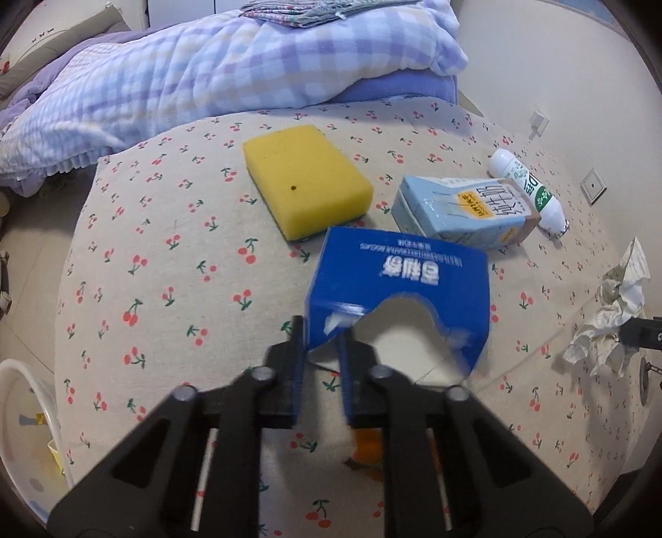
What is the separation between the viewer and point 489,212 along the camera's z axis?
0.14 metres

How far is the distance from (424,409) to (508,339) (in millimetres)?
119

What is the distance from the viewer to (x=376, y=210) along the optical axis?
0.585 ft

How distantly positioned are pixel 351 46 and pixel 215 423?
0.978ft

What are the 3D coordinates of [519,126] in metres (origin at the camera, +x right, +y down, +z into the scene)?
(0.899, -0.610, 0.772)

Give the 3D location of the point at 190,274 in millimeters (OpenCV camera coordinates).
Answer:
(-79, 8, 141)

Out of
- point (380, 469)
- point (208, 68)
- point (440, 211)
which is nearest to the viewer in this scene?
point (380, 469)

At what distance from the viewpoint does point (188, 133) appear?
22.2cm

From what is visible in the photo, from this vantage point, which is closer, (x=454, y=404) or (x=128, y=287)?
(x=454, y=404)

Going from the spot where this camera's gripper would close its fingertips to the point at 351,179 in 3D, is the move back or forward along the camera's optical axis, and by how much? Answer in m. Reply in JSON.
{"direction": "forward", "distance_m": 0.019}

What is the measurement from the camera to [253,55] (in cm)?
20.1

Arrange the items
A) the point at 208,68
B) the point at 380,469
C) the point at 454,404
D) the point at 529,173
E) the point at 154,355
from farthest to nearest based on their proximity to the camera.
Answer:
1. the point at 208,68
2. the point at 529,173
3. the point at 154,355
4. the point at 380,469
5. the point at 454,404

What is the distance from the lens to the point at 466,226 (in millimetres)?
132

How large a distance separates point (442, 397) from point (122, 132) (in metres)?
0.50

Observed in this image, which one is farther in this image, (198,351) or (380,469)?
(198,351)

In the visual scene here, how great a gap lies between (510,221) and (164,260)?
234 millimetres

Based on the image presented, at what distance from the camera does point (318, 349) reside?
11.6 cm

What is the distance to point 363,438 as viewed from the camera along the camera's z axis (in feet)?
0.33

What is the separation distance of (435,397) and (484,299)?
6.1 centimetres

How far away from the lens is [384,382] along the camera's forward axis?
0.07 m

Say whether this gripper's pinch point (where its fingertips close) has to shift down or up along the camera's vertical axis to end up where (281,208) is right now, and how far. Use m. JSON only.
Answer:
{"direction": "up", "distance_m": 0.063}

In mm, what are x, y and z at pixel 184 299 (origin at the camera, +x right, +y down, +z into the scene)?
(-80, 22, 132)

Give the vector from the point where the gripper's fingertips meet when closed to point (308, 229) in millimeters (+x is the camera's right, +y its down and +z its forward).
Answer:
(-7, -53, 15)

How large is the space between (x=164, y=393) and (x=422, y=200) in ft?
0.60

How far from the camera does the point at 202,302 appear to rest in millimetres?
132

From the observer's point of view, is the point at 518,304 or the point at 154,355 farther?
the point at 518,304

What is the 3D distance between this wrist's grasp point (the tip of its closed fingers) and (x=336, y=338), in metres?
0.02
